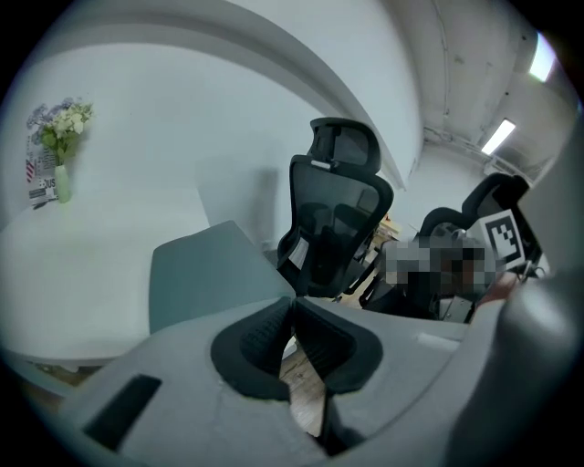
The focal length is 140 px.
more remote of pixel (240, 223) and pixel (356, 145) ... pixel (240, 223)
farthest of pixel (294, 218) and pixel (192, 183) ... pixel (294, 218)
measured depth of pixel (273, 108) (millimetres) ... 534
